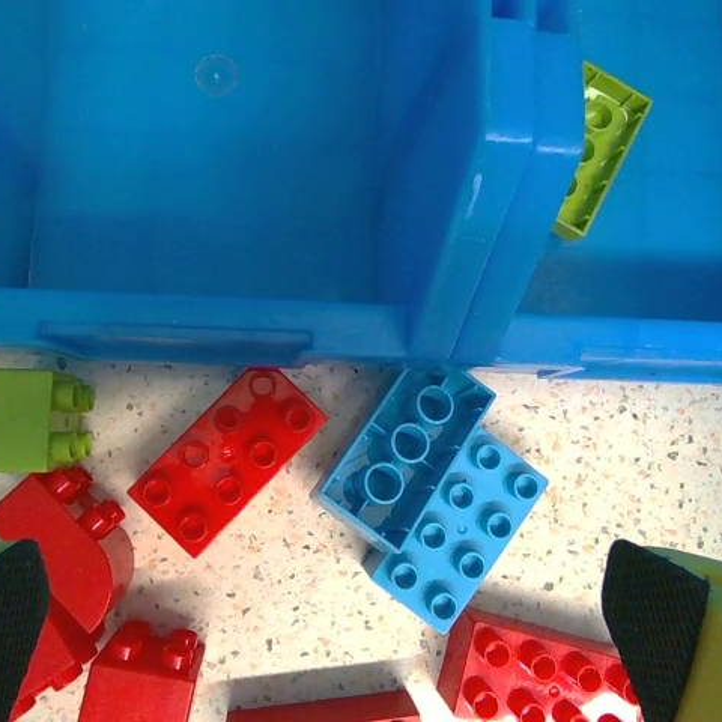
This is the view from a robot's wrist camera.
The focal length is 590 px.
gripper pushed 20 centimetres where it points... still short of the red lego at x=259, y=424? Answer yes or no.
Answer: No.
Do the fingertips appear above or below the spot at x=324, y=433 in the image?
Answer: Below.
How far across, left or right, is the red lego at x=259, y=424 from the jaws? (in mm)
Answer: Left by 22 millimetres.
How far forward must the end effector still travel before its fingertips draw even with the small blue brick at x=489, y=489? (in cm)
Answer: 9.1 centimetres.
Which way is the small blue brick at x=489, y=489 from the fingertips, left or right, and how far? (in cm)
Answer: Right by 5.6 centimetres.
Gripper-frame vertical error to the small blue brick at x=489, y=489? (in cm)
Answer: Down by 5.7 centimetres.
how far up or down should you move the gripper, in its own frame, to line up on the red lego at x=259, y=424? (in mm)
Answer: Down by 35 millimetres.
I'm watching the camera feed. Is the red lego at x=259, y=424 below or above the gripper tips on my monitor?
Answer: Above.
